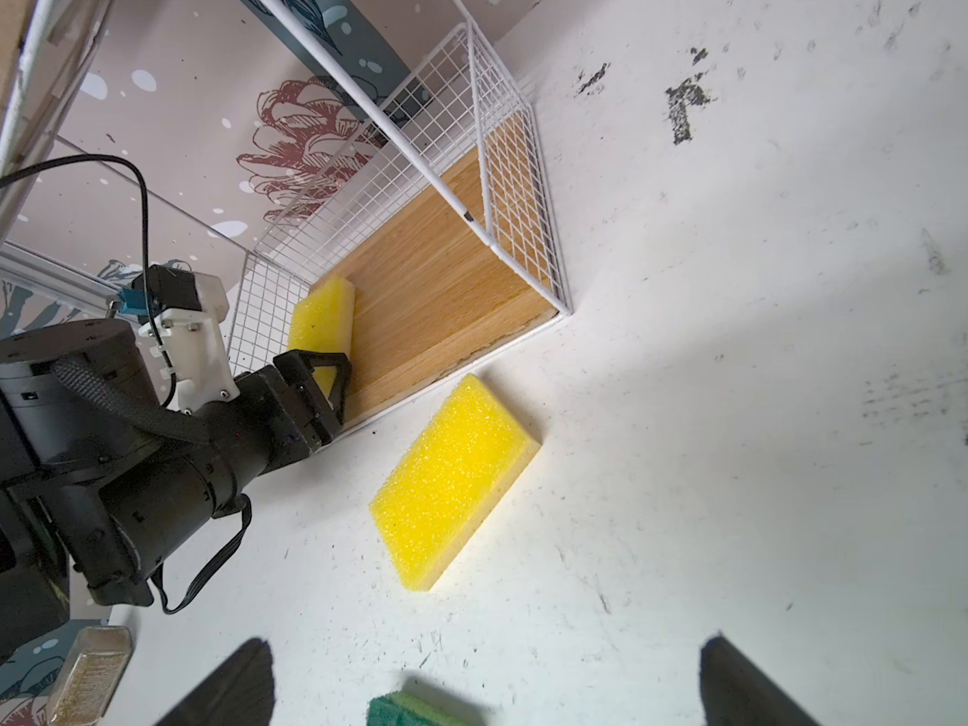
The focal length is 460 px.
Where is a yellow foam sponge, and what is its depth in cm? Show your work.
Pixel: (472, 450)
Endpoints: (391, 556), (505, 408)
Apparent size = sqrt((505 - 391)^2 + (556 - 408)^2) = 187 px
Physical size: about 11.4 cm
Depth = focal length * physical size / apparent size = 460 * 11.4 / 187 = 28.0 cm
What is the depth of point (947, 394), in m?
0.167
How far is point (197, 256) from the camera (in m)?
0.729
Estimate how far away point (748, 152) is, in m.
0.246
